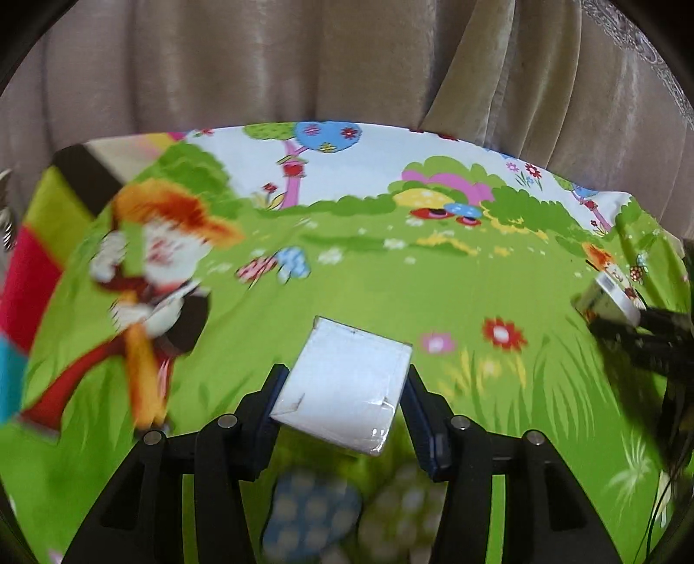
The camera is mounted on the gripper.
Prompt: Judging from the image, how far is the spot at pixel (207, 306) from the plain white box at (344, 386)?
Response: 13.3 cm.

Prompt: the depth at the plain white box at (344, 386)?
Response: 8.7 cm.

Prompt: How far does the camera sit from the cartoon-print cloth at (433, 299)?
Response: 19.3 cm.

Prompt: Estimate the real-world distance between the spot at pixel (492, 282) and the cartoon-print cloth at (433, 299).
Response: 7.0 cm.

